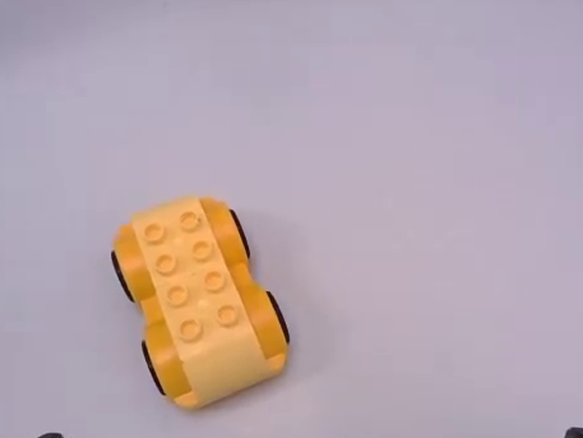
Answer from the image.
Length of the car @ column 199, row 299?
Estimated 3.5 inches.
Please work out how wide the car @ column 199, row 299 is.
Probably around 2.1 inches.
